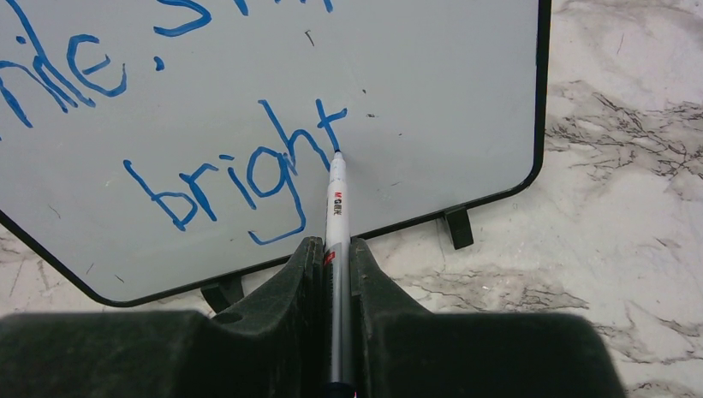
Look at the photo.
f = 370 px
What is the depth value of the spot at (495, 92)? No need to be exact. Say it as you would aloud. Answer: One hundred eighty-seven millimetres
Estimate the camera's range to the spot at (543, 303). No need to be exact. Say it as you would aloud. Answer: Two hundred thirty-five millimetres
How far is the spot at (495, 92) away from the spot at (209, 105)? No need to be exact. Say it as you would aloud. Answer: One hundred forty-one millimetres
